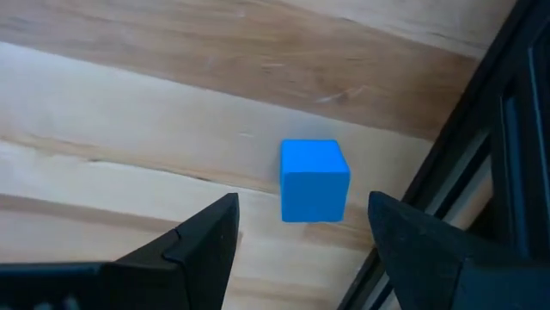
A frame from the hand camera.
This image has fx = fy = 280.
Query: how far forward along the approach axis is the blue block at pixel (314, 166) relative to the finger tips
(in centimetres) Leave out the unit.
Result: 1.9
